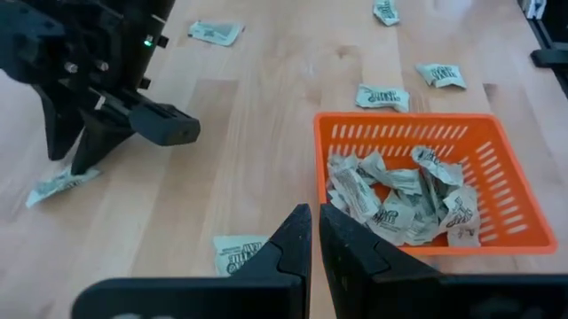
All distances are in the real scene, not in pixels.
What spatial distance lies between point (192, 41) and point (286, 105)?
0.520 ft

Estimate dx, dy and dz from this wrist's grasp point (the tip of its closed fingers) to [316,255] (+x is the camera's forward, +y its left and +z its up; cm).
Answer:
(12.3, -1.4, -5.7)

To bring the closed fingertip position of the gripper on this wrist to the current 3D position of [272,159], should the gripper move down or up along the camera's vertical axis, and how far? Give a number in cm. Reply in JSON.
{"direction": "up", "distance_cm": 2.1}

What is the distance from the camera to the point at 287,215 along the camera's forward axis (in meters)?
0.25

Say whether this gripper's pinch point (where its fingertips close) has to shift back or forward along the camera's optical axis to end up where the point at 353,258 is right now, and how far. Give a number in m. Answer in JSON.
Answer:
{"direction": "back", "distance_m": 0.041}

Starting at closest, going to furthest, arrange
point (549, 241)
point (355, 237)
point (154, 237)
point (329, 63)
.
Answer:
point (355, 237) < point (549, 241) < point (154, 237) < point (329, 63)

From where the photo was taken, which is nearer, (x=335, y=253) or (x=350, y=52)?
(x=335, y=253)

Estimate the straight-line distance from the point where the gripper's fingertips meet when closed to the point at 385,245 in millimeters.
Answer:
41

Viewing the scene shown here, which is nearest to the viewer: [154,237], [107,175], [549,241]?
[549,241]

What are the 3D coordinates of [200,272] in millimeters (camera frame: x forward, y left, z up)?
(224, 68, -86)

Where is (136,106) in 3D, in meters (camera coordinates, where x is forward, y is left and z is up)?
(0.224, 0.118, 0.044)

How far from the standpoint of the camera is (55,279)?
0.717ft

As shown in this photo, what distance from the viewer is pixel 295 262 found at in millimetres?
63

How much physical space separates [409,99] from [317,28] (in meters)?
0.16

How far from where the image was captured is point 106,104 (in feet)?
0.74

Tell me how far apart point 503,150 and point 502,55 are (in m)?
0.21

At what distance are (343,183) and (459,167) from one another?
11.4cm

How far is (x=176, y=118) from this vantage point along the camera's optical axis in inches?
8.82

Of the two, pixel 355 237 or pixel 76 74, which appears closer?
pixel 355 237

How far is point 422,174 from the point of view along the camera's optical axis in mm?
255

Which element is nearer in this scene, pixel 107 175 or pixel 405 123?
pixel 405 123

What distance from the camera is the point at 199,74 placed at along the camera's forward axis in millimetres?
331

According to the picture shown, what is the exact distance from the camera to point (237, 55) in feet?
1.15

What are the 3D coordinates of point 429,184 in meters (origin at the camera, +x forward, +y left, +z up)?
(0.250, -0.125, -0.020)

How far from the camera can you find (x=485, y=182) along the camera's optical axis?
0.24m

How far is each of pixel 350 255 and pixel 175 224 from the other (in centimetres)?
20.6

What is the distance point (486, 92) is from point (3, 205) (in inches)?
19.55
